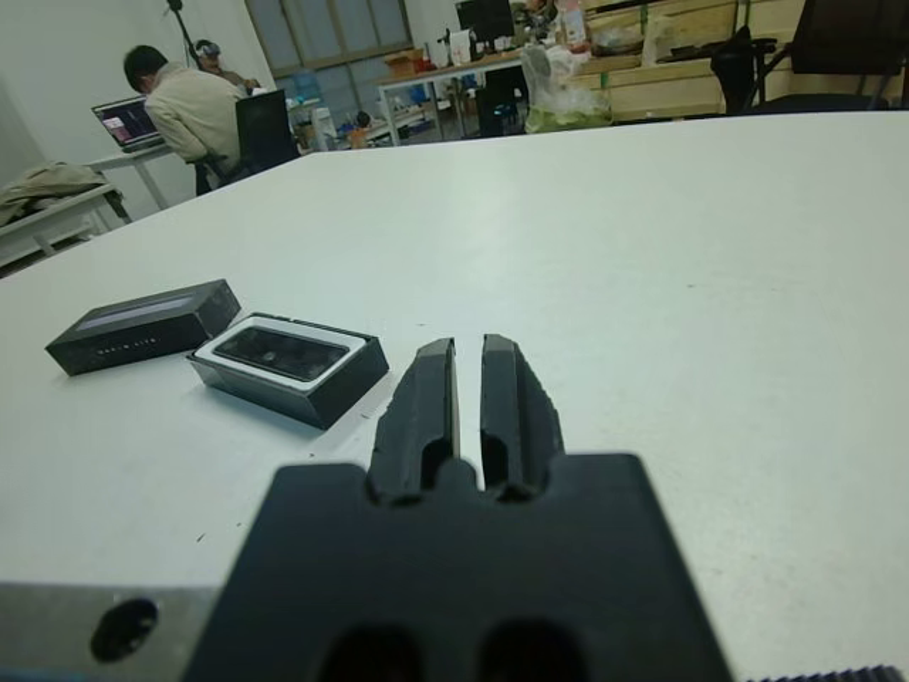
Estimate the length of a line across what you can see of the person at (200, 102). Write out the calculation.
Real span ~ 40.4 cm
Endpoints: (156, 130), (231, 84)
Span in pixels = sqrt((231 - 156)**2 + (130 - 84)**2) = 88 px
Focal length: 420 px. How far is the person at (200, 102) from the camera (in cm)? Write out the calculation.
Distance from the camera = focal length * real span / span in pixels = 420 * 40.4 / 88 = 192.8 cm
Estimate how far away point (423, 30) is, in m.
4.276
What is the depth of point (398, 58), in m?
3.246
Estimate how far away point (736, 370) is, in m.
0.176
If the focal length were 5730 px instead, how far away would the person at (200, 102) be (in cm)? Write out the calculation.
Distance from the camera = focal length * real span / span in pixels = 5730 * 40.4 / 88 = 2630.6 cm
